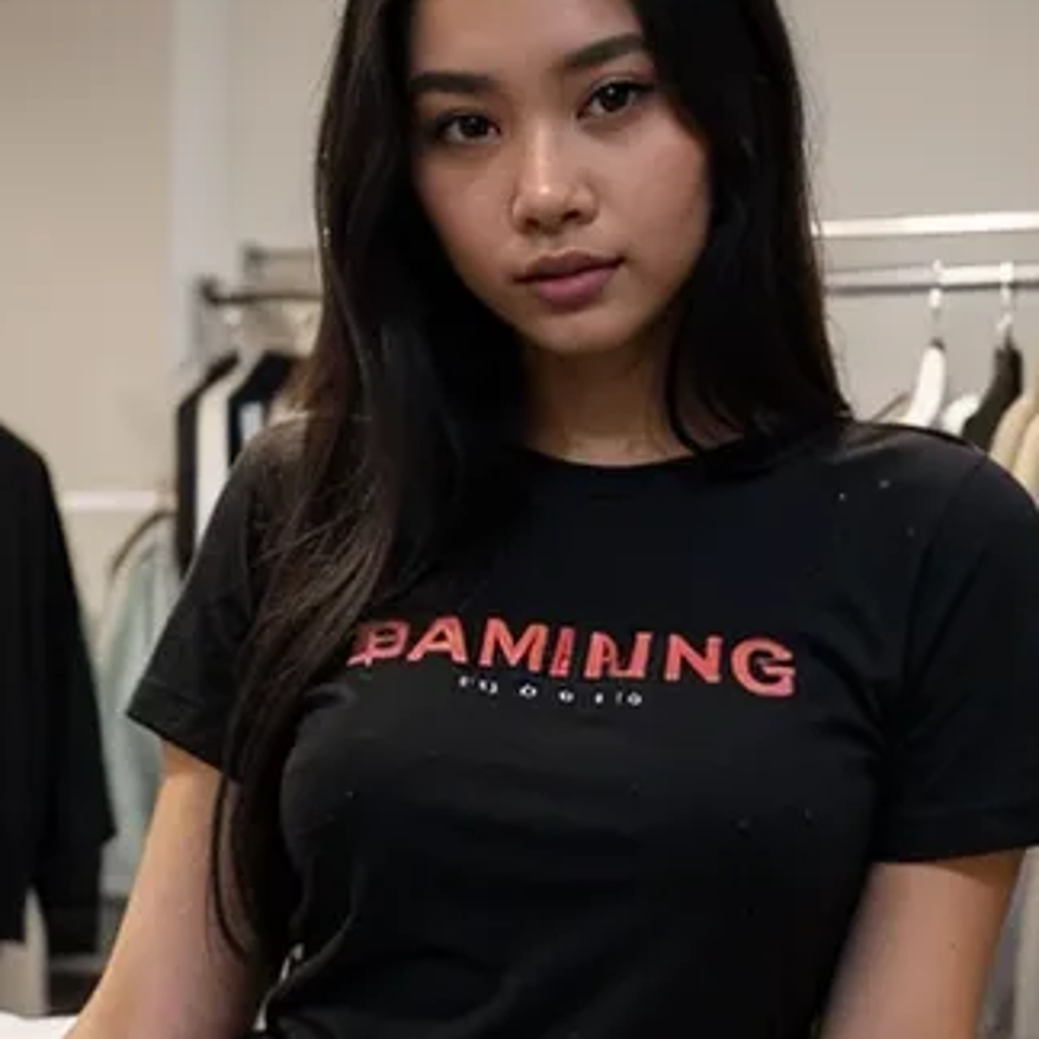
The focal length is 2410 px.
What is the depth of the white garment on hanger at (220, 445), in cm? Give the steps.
Edges: (225, 375), (193, 554)
Physical size ≈ 24.0 cm
Size in pixels = √((225 − 193)² + (554 − 375)²) = 182 px
Depth = focal length × physical size / size in pixels = 2410 × 24.0 / 182 = 317.8 cm
